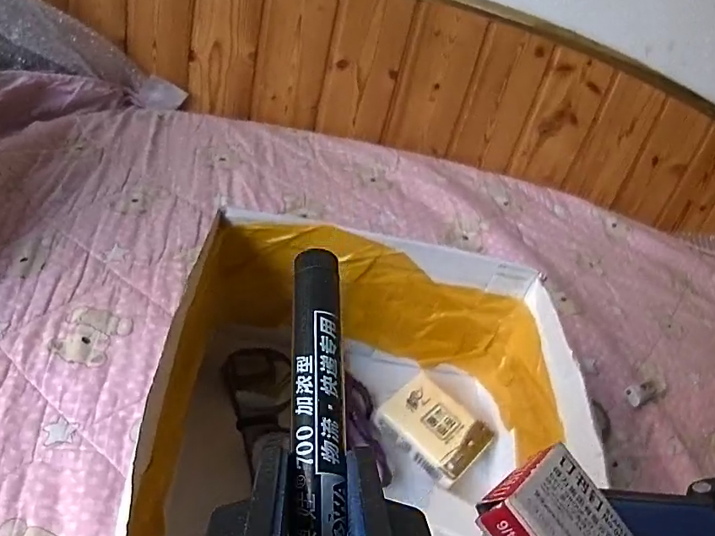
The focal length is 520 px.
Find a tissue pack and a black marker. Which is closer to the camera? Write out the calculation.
Tissue pack: at (436, 434), depth ≈ 34.0 cm
Black marker: at (313, 376), depth ≈ 13.1 cm
Comparison: 13.1 < 34.0
Closer: black marker
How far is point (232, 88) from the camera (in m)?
0.626
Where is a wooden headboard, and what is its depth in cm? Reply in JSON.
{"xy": [446, 73], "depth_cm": 57.7}
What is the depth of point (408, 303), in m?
0.362
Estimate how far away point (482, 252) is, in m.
0.531
